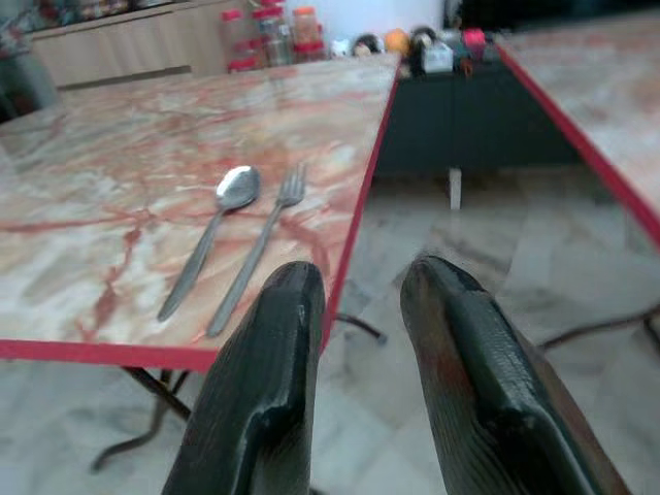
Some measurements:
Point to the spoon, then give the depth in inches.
(211, 232), 12.2 inches
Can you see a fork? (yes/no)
Yes
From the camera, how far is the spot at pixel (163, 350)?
8.7 inches
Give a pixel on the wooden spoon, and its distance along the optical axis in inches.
Not in frame
